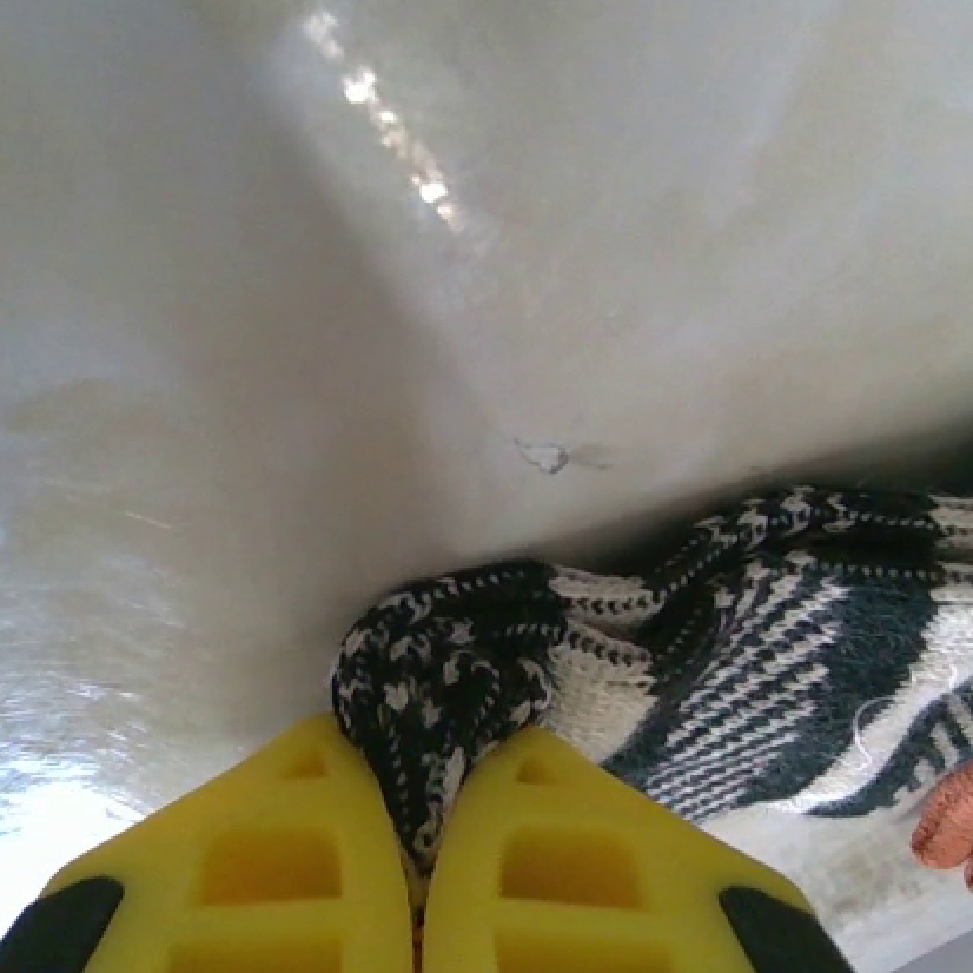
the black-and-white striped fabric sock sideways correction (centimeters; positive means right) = +4
